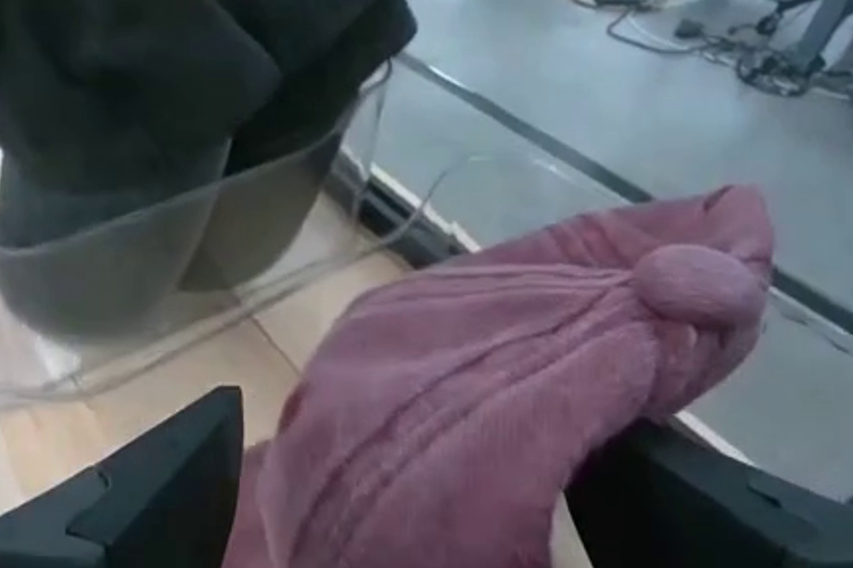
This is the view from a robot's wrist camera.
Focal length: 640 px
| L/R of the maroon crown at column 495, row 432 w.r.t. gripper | right |
